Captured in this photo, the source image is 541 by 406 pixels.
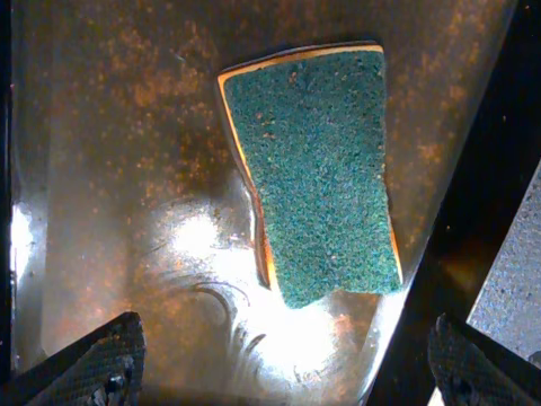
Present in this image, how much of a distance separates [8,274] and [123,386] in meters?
0.102

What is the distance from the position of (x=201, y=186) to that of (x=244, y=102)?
0.157 ft

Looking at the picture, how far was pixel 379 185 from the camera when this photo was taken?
0.122 m

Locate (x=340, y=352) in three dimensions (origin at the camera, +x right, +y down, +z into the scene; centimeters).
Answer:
(3.5, 7.5, 18.2)

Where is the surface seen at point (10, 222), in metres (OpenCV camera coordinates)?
(-0.104, 0.008, 0.150)

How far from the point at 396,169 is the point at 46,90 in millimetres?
138

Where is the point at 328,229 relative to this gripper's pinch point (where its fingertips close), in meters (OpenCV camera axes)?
(0.017, -0.025, 0.033)

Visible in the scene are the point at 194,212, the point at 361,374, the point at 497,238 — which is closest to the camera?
the point at 497,238

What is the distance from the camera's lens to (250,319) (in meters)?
0.173

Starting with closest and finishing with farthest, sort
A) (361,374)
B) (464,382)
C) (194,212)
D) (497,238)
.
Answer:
(464,382), (497,238), (194,212), (361,374)

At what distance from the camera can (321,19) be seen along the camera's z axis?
131 millimetres

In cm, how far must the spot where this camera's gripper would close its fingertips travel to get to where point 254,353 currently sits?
9.5

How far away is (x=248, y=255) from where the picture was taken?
16.2 cm

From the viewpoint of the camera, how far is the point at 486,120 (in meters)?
0.138

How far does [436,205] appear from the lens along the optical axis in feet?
0.512

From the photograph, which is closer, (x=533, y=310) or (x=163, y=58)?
(x=163, y=58)

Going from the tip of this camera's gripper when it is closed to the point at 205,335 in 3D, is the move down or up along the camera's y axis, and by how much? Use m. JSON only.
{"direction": "down", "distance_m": 0.029}

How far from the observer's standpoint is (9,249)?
154 millimetres

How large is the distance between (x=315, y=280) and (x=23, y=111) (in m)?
0.125

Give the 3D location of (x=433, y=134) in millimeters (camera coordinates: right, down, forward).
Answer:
(67, -28, 146)

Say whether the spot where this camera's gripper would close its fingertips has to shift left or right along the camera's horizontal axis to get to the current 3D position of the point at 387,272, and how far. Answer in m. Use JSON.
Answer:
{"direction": "right", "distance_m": 0.039}

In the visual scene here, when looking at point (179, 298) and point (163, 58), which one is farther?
point (179, 298)

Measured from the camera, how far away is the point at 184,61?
0.442 ft

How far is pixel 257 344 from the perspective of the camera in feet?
0.585

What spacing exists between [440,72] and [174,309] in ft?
0.498

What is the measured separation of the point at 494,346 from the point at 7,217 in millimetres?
170
